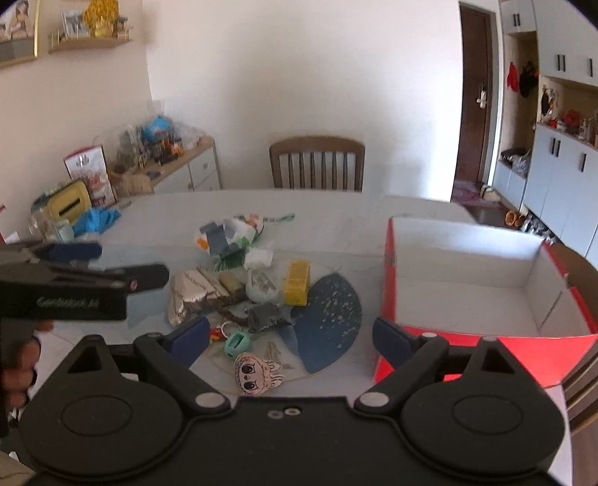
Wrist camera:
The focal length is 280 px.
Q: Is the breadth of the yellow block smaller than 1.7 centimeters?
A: no
